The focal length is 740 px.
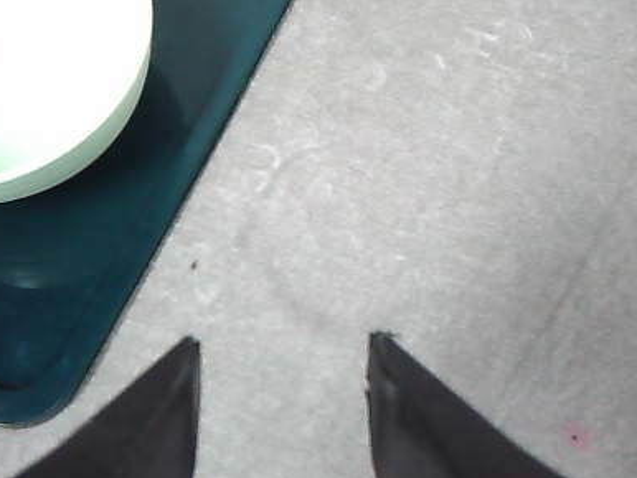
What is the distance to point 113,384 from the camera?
0.948ft

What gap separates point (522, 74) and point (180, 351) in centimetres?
26.3

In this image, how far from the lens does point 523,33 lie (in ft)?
1.133

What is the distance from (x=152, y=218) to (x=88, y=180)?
0.035m

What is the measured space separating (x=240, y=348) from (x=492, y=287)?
104 millimetres

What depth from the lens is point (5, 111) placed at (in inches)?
12.39

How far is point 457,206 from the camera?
1.039 feet

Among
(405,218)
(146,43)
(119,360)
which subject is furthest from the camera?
(405,218)

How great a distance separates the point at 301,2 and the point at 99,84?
10.3cm

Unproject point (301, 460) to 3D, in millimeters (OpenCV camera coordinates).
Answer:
(-7, 82, 283)

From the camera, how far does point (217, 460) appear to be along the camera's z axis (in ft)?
0.926

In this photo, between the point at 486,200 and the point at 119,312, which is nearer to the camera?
the point at 119,312

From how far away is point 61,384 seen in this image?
281 millimetres

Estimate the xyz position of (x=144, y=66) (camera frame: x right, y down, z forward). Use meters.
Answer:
(-0.064, -0.063, 0.266)

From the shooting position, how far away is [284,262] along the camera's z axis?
30.7 centimetres

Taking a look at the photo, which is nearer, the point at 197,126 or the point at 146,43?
the point at 146,43

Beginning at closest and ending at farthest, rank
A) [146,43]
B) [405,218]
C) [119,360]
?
[146,43], [119,360], [405,218]

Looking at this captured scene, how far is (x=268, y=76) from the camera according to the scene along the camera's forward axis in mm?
334

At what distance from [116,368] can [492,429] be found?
221 millimetres

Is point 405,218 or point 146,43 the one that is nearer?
point 146,43

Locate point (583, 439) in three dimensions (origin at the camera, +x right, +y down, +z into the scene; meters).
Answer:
(0.098, 0.074, 0.289)

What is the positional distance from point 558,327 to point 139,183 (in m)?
0.179

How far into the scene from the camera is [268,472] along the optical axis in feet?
0.924
